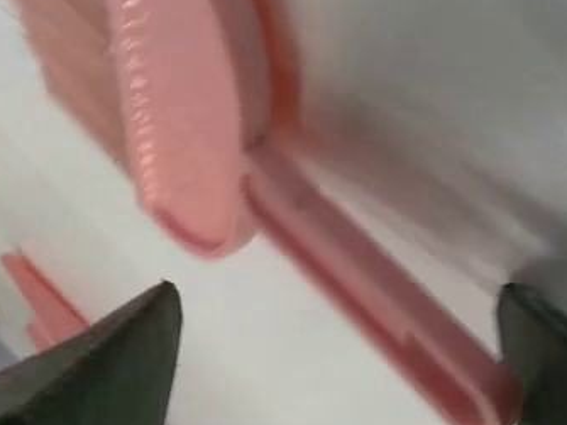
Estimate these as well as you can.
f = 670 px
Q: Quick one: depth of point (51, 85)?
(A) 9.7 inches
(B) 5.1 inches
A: A
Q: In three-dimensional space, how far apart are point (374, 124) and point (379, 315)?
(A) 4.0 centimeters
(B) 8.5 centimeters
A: A
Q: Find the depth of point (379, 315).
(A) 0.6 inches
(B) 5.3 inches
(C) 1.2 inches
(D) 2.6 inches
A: B
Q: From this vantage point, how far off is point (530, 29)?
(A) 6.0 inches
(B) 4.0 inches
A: B
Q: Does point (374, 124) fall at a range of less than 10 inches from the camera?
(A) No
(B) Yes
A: B
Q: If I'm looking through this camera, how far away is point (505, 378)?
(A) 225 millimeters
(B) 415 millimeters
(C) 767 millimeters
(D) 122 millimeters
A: D
